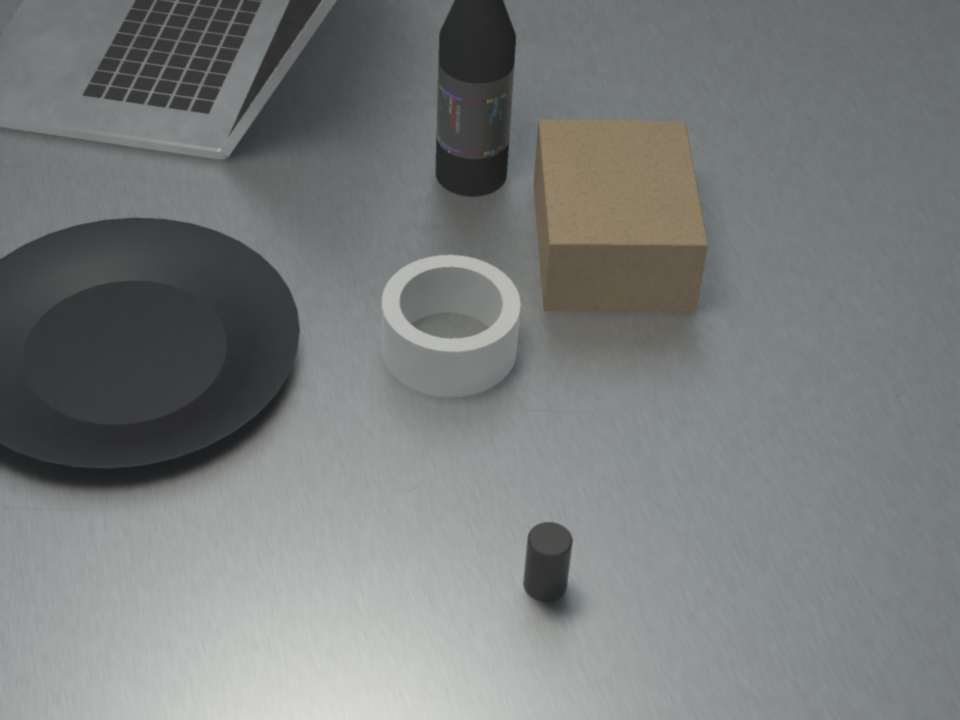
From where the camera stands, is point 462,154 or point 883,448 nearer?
point 883,448

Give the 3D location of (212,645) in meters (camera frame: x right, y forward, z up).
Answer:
(-0.171, 1.115, -0.183)

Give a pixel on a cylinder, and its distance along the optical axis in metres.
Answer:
[547,561], 1.116 metres

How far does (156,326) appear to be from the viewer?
1.307m

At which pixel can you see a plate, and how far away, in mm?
(137, 341), 1295 mm

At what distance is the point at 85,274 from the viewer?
1.337 metres

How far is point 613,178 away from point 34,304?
451mm

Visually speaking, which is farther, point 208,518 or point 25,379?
point 25,379

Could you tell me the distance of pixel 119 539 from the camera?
117.1cm

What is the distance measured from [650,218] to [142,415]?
15.91 inches

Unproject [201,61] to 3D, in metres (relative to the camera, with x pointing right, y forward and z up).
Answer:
(-0.244, 1.523, 0.261)

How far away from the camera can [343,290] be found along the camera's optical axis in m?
1.348

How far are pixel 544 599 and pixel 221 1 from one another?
71.4 cm

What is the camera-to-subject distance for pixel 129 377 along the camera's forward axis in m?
1.269

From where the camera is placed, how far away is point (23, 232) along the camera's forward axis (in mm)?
1379

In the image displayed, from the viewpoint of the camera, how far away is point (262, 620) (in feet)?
3.706

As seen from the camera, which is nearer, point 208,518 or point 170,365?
point 208,518

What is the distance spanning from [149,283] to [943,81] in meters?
0.736

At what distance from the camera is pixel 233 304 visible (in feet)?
4.331
